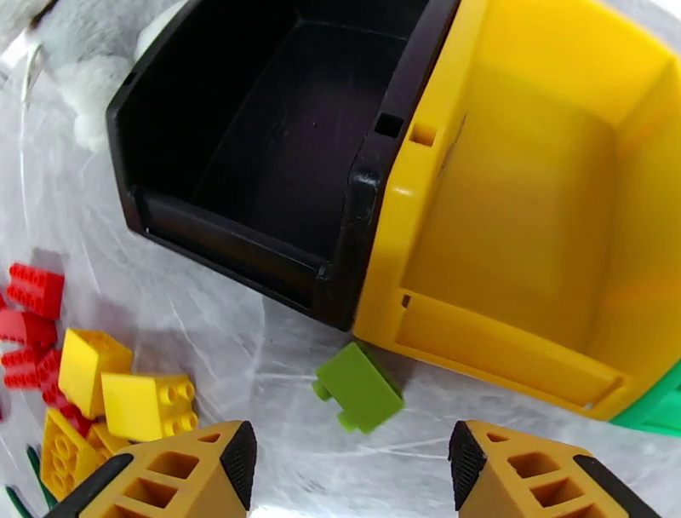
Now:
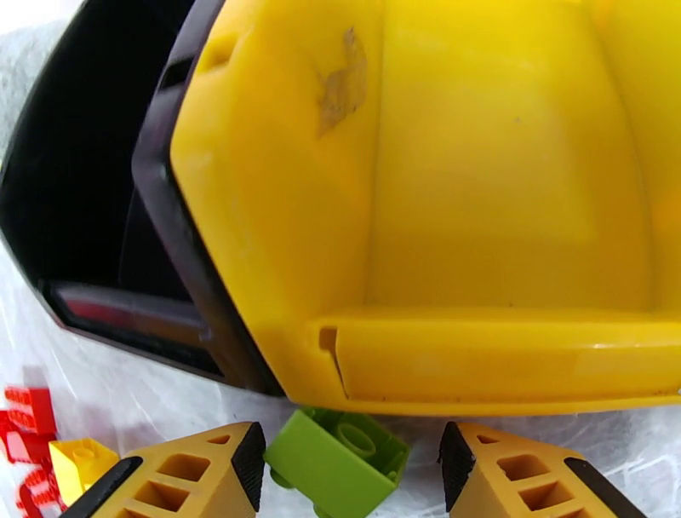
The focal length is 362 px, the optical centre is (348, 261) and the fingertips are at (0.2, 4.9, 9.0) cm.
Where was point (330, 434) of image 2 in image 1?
[370, 362]
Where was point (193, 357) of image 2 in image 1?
[281, 288]
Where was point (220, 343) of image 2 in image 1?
[329, 286]
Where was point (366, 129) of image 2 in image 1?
[441, 178]
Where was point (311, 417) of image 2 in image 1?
[360, 349]
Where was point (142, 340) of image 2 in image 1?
[234, 264]
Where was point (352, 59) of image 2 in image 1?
[458, 134]
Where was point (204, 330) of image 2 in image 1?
[322, 274]
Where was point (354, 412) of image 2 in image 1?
[392, 351]
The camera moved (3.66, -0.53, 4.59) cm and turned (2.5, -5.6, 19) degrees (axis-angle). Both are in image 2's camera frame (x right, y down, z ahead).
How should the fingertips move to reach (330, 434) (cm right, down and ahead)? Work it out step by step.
In image 1: (370, 362)
Lens distortion: small
Without the rotation = (370, 362) rotated by (-2.5, 5.6, -19) degrees = (441, 362)
Shift in x = 441 - 330 = 111 px
Pixels from centre = 441 - 348 = 93 px
Depth = (focal length · move right - pixels from centre · move ahead) / shift = (362 · 3.66 - 93 · 4.59) / 111 = (1324.92 - 426.87) / 111 = 898.05 / 111 = 8.1 cm
Right of the camera ≈ -0.4 cm
Down from the camera ≈ 4.2 cm
From the fingertips = (right, down, depth) - fingertips = (-0.4, 4.2, 8.1) - (0.2, 4.9, 9.0) = (-0.6, -0.7, -0.9) cm
Would closing now pinch that exact spot? maybe
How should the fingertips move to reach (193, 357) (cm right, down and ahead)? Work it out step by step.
In image 1: (281, 288)
Lens distortion: too large to triangulate
Depth ≈ 8.7 cm
Right of the camera ≈ -4.1 cm
Down from the camera ≈ 2.5 cm
From the fingertips = (right, down, depth) - fingertips = (-4.1, 2.5, 8.7) - (0.2, 4.9, 9.0) = (-4.3, -2.4, -0.3) cm
Would closing now pinch that exact spot? no
